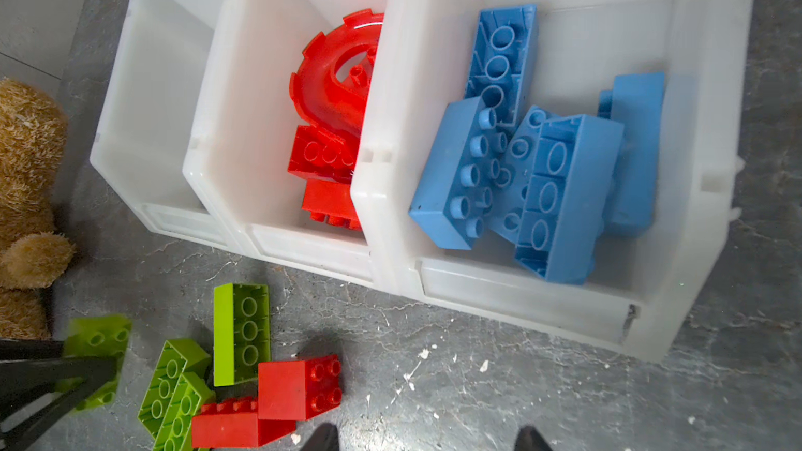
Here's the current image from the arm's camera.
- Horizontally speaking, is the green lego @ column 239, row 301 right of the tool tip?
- no
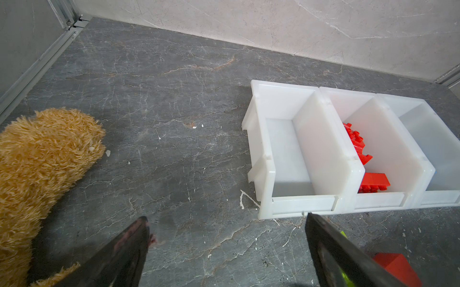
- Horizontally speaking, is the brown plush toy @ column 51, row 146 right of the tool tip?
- no
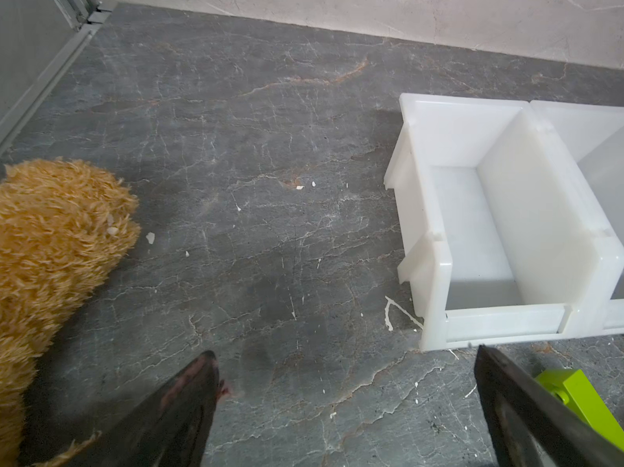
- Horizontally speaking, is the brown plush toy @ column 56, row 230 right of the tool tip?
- no
